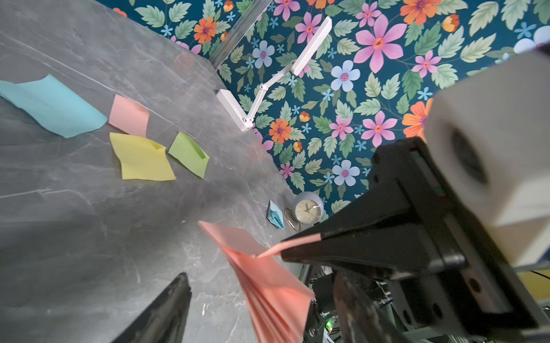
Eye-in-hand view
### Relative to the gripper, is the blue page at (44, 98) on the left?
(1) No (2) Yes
(2)

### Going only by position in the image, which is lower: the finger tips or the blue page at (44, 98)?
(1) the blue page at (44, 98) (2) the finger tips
(2)

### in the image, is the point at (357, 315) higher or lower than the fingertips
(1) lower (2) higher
(1)

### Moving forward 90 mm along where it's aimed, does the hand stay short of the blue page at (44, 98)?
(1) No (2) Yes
(2)

